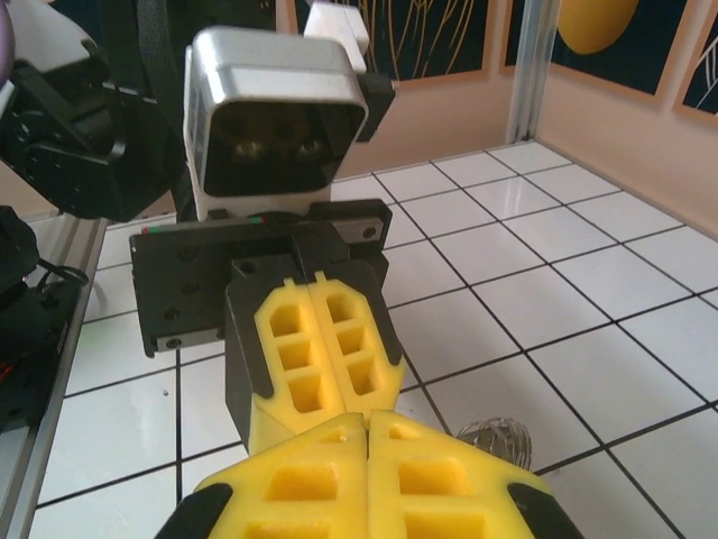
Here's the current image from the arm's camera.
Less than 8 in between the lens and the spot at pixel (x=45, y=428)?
no
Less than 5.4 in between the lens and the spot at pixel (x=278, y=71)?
yes
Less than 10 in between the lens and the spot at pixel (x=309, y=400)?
yes
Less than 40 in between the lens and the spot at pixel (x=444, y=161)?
yes
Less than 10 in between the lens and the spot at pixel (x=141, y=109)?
yes
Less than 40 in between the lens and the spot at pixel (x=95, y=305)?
yes
